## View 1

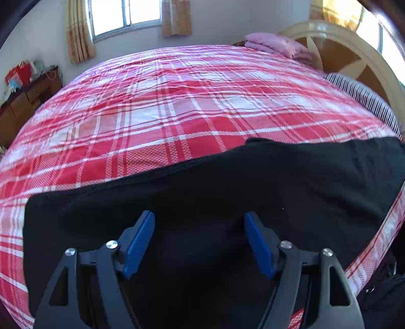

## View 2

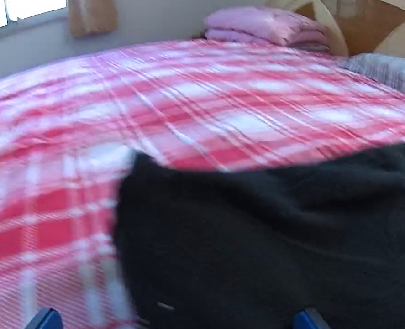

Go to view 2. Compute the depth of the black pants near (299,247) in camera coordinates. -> about 0.136 metres
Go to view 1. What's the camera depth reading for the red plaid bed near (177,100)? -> about 0.250 metres
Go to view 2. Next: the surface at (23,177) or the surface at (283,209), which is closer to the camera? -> the surface at (283,209)
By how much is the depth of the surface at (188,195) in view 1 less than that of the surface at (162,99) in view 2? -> 0.329 metres
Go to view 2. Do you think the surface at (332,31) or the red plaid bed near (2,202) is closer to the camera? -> the red plaid bed near (2,202)
